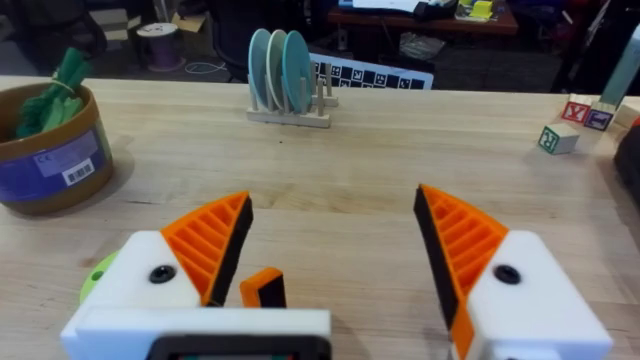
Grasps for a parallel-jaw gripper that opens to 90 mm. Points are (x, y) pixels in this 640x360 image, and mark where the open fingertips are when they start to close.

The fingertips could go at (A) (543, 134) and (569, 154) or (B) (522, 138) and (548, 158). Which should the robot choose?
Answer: A

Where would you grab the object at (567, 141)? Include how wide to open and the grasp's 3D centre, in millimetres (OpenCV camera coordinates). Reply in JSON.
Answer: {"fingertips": [[531, 135], [582, 152]], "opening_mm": 64, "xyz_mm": [315, -43, 497]}

